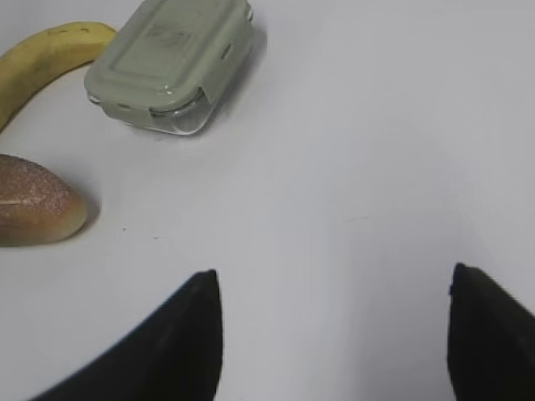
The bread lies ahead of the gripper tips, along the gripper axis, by 25.0 cm.
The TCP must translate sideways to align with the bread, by 20.9 cm left.
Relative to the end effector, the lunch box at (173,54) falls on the left.
